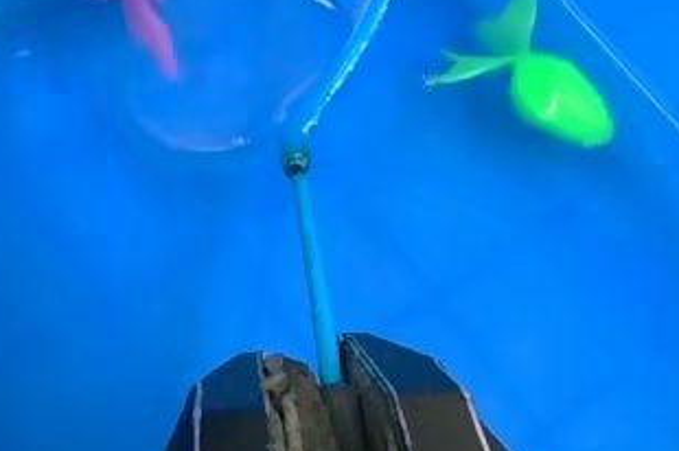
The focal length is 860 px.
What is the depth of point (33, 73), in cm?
17.3
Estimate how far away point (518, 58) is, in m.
0.191
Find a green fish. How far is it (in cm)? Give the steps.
Pixel: (557, 99)
Edges: (475, 27), (586, 148)
Apparent span = sqrt((586 - 475)^2 + (148 - 27)^2) = 164 px
Physical span ≈ 3.8 cm
Depth = focal length * physical span / apparent span = 860 * 3.8 / 164 = 19.9 cm
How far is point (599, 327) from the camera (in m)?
0.174
